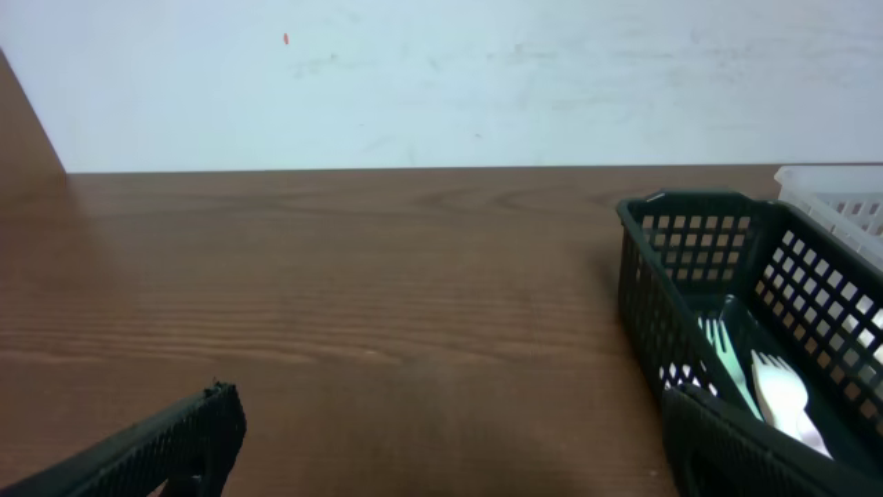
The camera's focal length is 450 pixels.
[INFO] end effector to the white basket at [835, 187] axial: 11.2 inches.
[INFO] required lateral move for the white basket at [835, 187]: Right.
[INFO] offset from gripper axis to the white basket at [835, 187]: Right 12.8 inches, then down 1.7 inches.
